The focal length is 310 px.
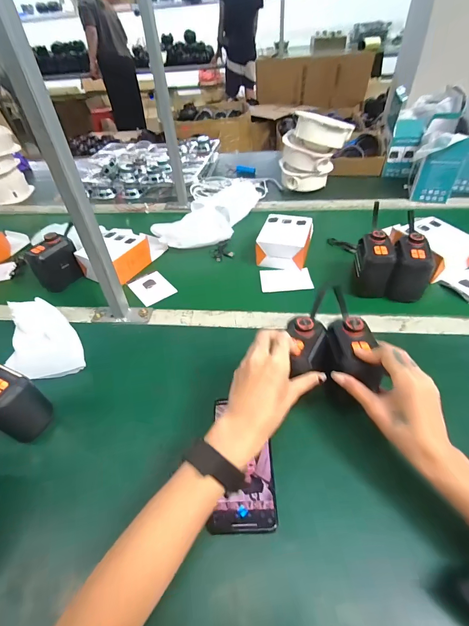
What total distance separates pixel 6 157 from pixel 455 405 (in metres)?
1.275

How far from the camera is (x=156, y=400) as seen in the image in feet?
1.464

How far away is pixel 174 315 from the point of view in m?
0.563

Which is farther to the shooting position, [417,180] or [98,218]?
[98,218]

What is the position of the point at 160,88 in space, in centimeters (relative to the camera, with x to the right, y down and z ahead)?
(-16.8, -51.1, 70.0)

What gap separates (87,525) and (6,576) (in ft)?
0.264

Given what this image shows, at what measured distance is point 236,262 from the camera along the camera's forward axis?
0.677 m

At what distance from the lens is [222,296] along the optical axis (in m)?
0.621

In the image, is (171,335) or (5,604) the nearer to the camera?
(5,604)

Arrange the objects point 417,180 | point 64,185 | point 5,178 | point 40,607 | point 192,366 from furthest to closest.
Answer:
point 5,178, point 417,180, point 192,366, point 64,185, point 40,607

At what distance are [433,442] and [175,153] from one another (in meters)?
0.783

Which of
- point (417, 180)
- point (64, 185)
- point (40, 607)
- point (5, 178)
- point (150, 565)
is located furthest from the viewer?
point (5, 178)

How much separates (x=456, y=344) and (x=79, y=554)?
0.580 m

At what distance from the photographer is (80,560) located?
327mm

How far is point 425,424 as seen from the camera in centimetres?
29.2

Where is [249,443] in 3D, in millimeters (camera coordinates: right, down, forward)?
(14, 125, 296)

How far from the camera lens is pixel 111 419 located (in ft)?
1.431

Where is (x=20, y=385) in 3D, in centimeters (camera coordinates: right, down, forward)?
(-26.2, 8.9, 37.6)

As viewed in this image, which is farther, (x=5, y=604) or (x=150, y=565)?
(x=5, y=604)

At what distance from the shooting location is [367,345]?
1.202 feet

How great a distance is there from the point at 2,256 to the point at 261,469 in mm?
799

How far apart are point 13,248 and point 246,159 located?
2.650ft

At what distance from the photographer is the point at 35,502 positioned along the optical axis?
0.359 m
